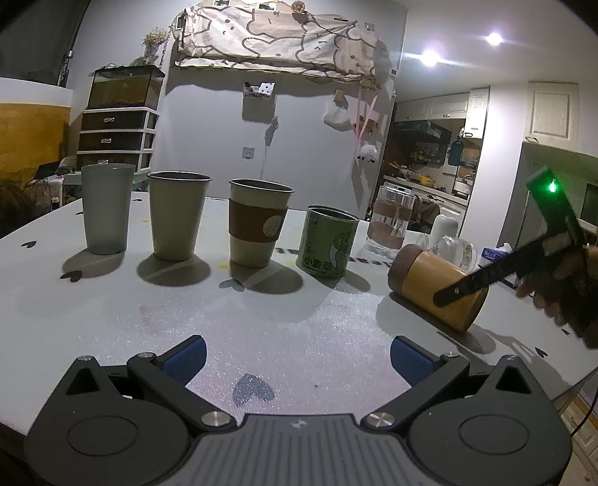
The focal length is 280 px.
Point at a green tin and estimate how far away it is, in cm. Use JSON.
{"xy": [329, 228], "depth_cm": 32.3}
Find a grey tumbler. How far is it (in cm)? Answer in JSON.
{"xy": [107, 182], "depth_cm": 24.7}
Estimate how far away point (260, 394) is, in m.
0.162
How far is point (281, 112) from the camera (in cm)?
106.4
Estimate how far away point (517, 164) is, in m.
1.255
